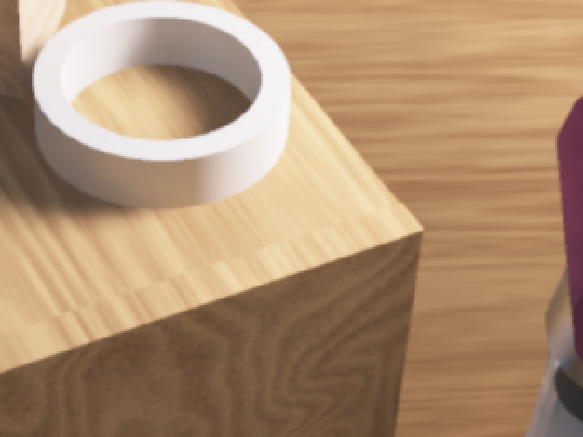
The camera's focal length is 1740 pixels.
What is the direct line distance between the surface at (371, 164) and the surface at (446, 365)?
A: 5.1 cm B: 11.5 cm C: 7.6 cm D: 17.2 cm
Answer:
D: 17.2 cm
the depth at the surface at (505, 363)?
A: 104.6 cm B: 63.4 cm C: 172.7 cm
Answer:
A: 104.6 cm
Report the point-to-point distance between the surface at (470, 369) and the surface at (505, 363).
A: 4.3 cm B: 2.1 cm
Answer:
B: 2.1 cm
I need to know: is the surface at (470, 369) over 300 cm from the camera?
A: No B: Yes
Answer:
A: No
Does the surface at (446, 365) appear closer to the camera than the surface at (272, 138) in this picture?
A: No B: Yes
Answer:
A: No
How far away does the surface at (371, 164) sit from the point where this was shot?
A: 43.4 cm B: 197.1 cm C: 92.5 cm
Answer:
C: 92.5 cm
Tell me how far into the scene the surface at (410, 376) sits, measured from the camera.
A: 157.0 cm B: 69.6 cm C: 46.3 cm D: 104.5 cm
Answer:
D: 104.5 cm
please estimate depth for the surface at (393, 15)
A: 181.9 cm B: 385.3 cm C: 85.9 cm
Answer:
C: 85.9 cm
